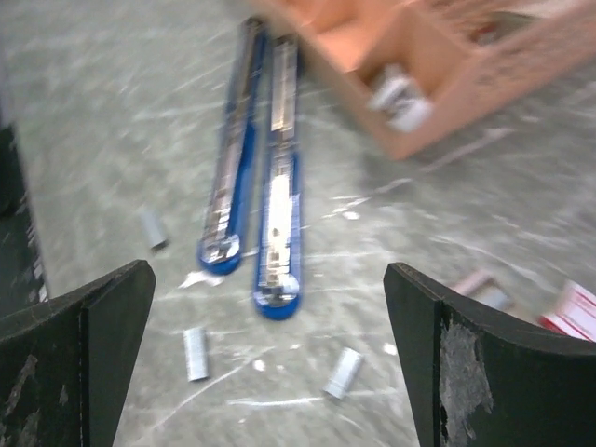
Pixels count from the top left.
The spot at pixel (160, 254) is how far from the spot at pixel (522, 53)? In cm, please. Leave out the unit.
34.6
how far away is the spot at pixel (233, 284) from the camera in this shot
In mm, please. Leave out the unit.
321
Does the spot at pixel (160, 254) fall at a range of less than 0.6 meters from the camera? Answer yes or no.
yes
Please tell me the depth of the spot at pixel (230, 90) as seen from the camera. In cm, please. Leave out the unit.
40.0
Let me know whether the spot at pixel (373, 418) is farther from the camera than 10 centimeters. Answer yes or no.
yes
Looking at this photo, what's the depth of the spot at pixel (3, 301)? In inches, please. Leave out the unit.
12.5
